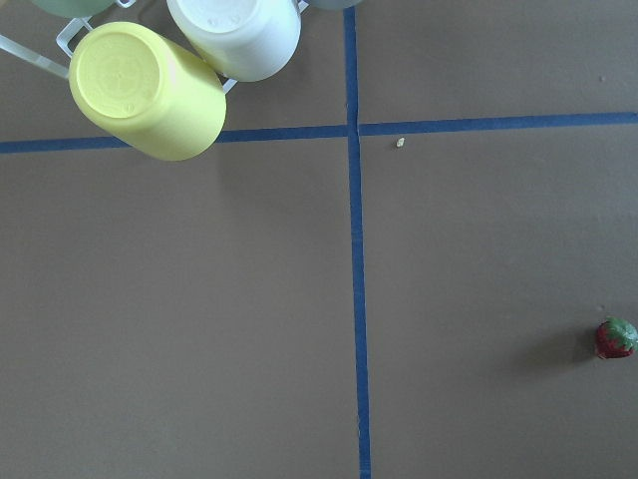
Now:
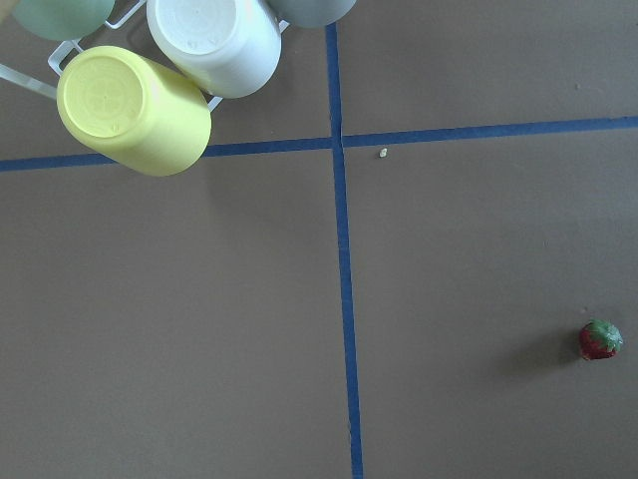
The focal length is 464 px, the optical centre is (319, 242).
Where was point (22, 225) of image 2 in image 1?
[27, 208]
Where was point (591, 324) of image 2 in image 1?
[608, 323]
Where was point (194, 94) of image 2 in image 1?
[210, 76]
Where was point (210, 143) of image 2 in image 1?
[224, 128]
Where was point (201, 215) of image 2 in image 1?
[212, 202]
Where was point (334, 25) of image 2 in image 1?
[353, 9]
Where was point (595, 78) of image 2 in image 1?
[620, 70]
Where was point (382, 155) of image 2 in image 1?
[399, 144]
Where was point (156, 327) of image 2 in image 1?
[163, 316]
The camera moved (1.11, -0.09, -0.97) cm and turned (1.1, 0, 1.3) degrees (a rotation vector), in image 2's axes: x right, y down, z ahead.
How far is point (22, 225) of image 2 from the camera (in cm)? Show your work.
In image 1: (27, 208)
Lens distortion: small
With the camera's turn undone = (27, 208) rotated by (-1.1, 0, -1.3) degrees = (27, 224)
Disparity in x = 27 − 22 = 5 px, too small to triangulate
Depth ≈ 41.6 cm
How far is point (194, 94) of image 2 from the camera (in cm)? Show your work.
In image 1: (210, 76)
Lens distortion: small
With the camera's turn undone = (210, 76) rotated by (-1.1, 0, -1.3) degrees = (207, 88)
Disparity in x = 207 − 194 = 13 px
Pixels from centre = 207 − 319 = -112 px
Depth = (focal length × move right − pixels from centre × move ahead) ÷ disparity = (464 × 1.11 − (-112) × (-0.97)) ÷ 13 = (515.04 − 108.64) ÷ 13 = 406.4 ÷ 13 = 31.3 cm
